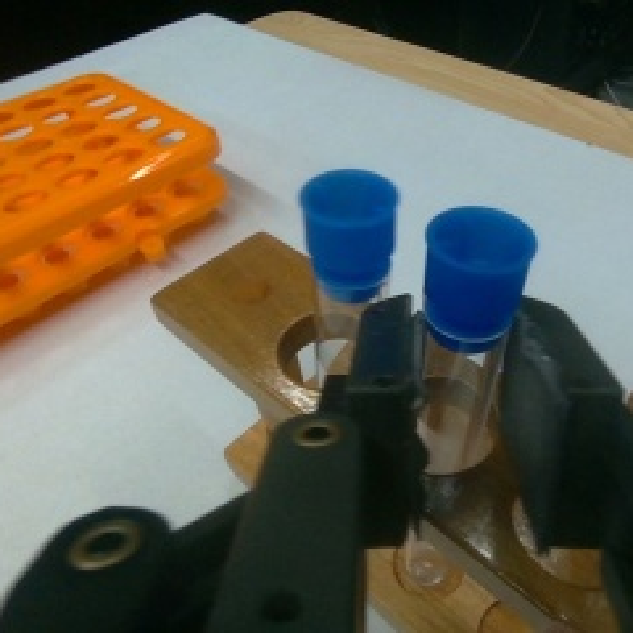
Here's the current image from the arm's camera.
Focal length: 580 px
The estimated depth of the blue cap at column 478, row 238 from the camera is 7.5cm.
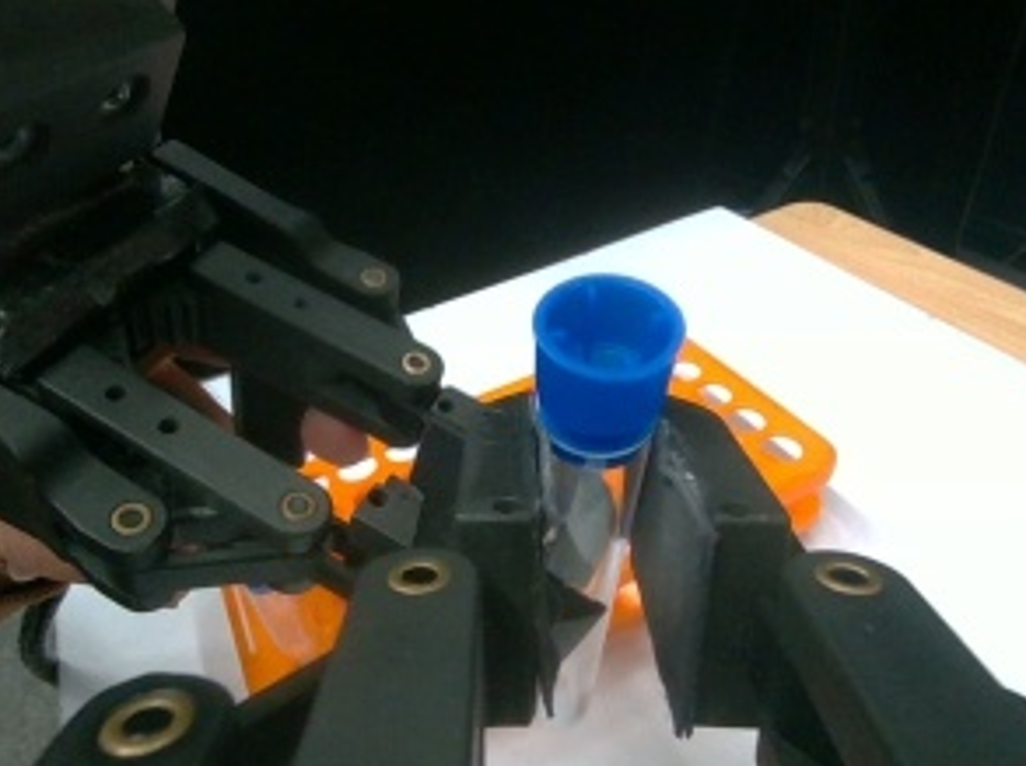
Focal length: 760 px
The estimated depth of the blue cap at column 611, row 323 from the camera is 7.5cm.
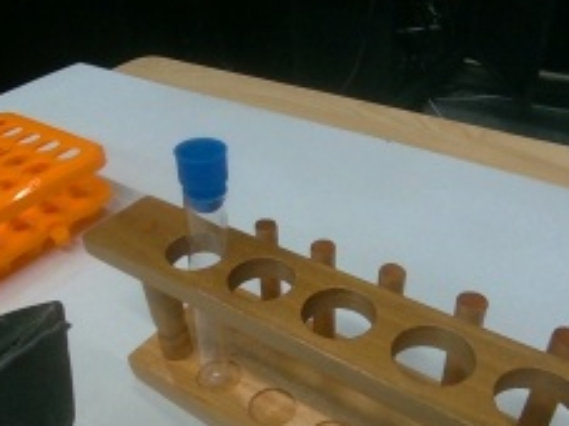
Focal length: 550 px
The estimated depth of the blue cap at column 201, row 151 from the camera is 16.6cm.
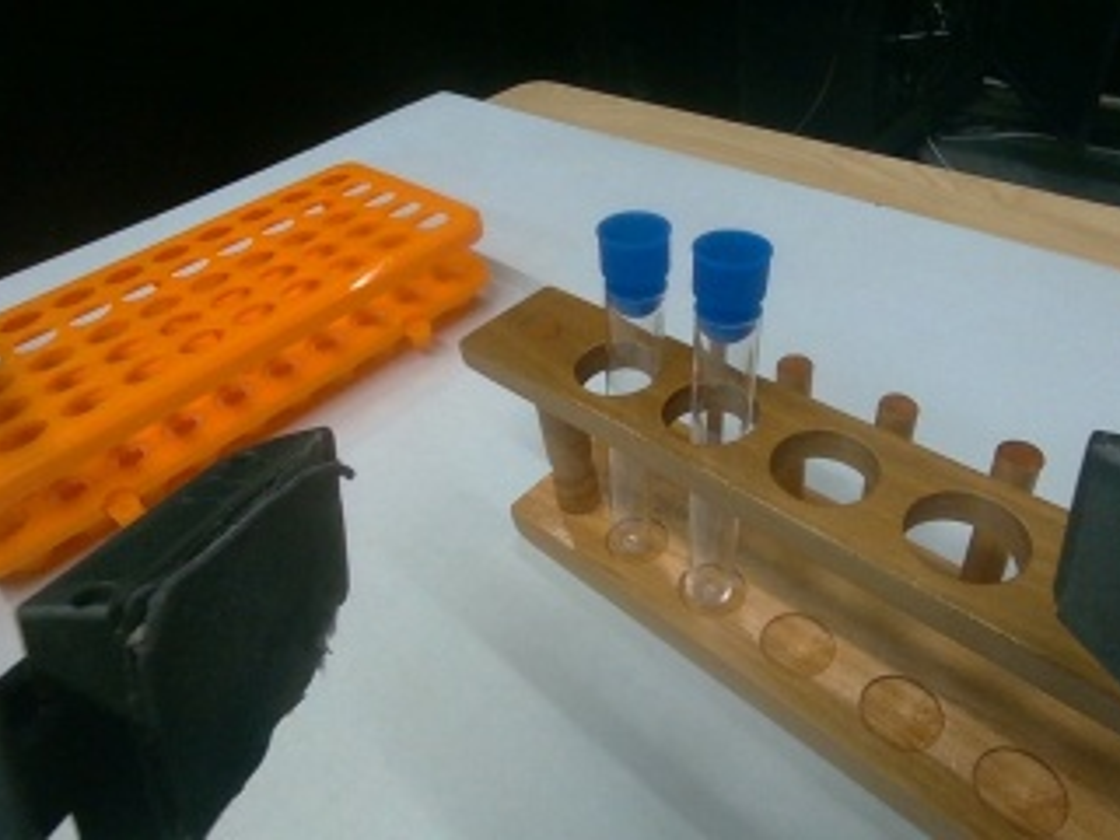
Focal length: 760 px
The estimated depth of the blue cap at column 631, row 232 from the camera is 16.4cm.
